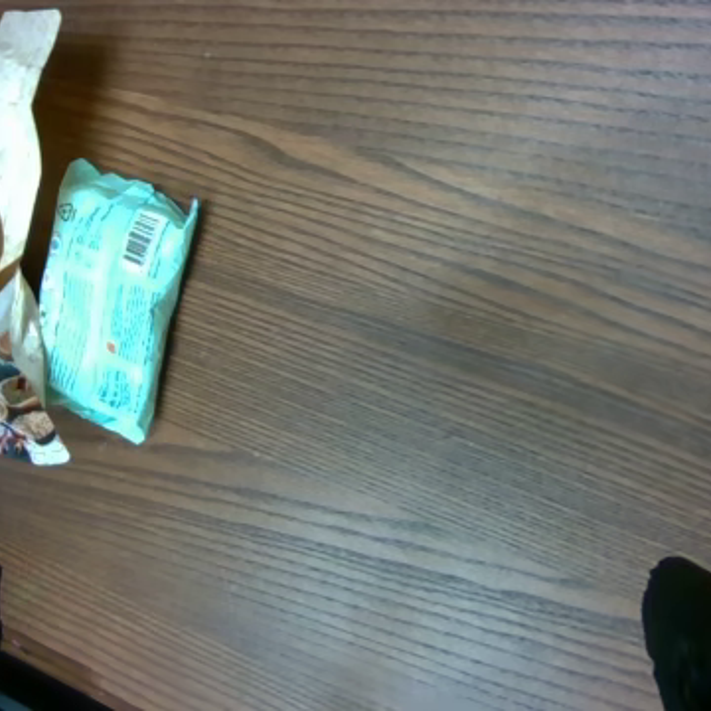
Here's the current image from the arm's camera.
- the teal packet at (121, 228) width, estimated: 0.070 meters
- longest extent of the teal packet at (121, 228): 0.124 meters
